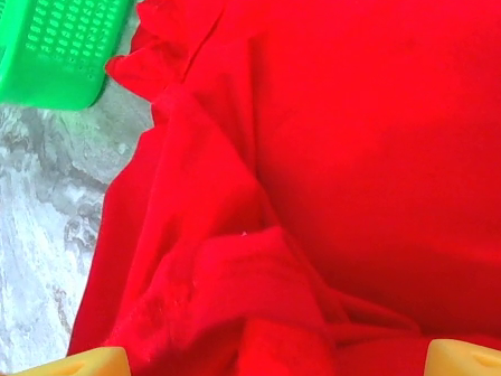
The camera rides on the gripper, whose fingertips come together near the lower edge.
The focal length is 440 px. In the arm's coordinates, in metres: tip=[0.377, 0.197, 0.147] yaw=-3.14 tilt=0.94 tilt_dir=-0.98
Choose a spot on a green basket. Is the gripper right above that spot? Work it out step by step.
Green basket: pixel (20, 18)
Spot straight below the gripper: (454, 344)
Offset right in the picture ≈ -0.250 m
Offset up in the picture ≈ 0.234 m
Picture right, in the arm's axes = (cos(yaw), sin(yaw)) = (cos(-3.14), sin(-3.14)) = (-1.000, -0.002)
Picture up, in the arm's axes = (-sin(yaw), cos(yaw)) = (0.002, -1.000)
Move = offset right · picture right + offset up · picture up = -0.250 · (-1.000, -0.002) + 0.234 · (0.002, -1.000) = (0.250, -0.234) m
Goal = tip + move = (0.377, 0.197) + (0.250, -0.234) = (0.627, -0.037) m
Distance to move = √(0.250² + (-0.234)²) = 0.342 m
Lined up (within 0.02 m)? 0.342 ≥ 0.02, so no
